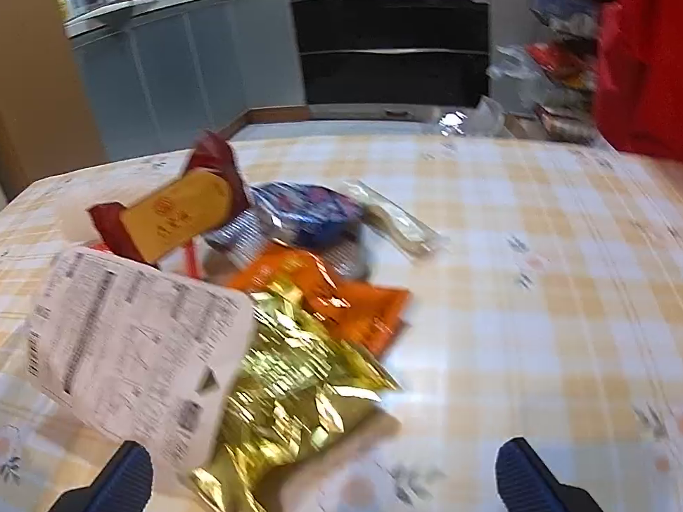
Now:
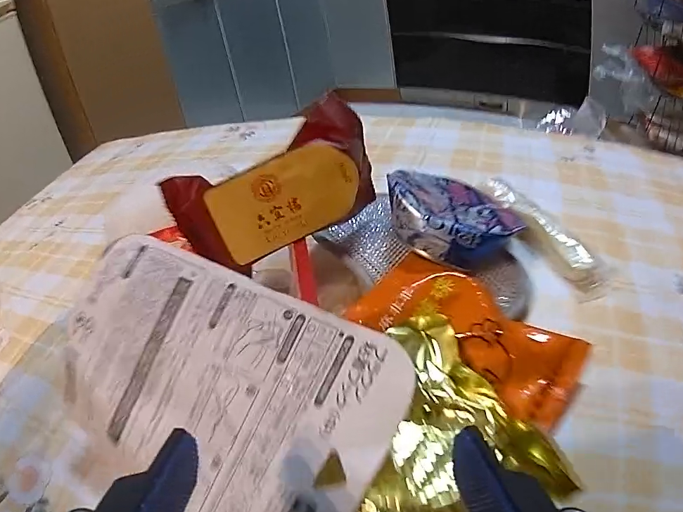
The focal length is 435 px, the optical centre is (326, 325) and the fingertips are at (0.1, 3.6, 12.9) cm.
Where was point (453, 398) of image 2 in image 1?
[296, 334]
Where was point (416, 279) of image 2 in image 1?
[273, 259]
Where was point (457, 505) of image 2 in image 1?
[295, 397]
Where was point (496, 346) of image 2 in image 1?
[334, 299]
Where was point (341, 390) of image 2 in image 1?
[212, 330]
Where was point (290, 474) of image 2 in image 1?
[183, 388]
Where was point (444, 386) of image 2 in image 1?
[290, 327]
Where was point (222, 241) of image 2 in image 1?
[135, 246]
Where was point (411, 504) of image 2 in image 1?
[262, 397]
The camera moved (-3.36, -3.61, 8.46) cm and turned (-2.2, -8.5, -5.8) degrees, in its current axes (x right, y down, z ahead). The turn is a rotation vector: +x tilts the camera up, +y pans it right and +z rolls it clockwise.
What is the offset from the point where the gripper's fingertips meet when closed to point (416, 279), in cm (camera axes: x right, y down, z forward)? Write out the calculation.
In image 1: (273, 259)
Lens distortion: small
Without the rotation = (273, 259) rotated by (2.2, 8.5, 5.8) degrees = (345, 240)
Disparity in x = 345 - 416 = -71 px
Pixels from centre = 345 - 326 = 19 px
Depth = (focal length * move right - pixels from centre * move ahead) / disparity = (435 * (-3.36) - 19 * 8.46) / (-71) = (-1461.6 - 160.74) / (-71) = -1622.34 / (-71) = 22.8 cm
Right of the camera = (x - centre x) * depth / focal length = (416 - 326) * 22.8 / 435 = 4.7 cm
Down from the camera = (y - centre y) * depth / focal length = (279 - 325) * 22.8 / 435 = -2.4 cm
From the fingertips = (right, down, depth) - fingertips = (4.7, -2.4, 22.8) - (0.1, 3.6, 12.9) = (4.6, -6.0, 9.9) cm
Would the fingertips close on that exact spot? no
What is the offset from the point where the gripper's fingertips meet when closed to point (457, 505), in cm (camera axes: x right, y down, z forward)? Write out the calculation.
In image 1: (295, 397)
Lens distortion: too large to triangulate
Depth ≈ 14.7 cm
Right of the camera ≈ 4.9 cm
Down from the camera ≈ 6.7 cm
From the fingertips = (right, down, depth) - fingertips = (4.9, 6.7, 14.7) - (0.1, 3.6, 12.9) = (4.8, 3.1, 1.8) cm
Would the fingertips close on that exact spot? no
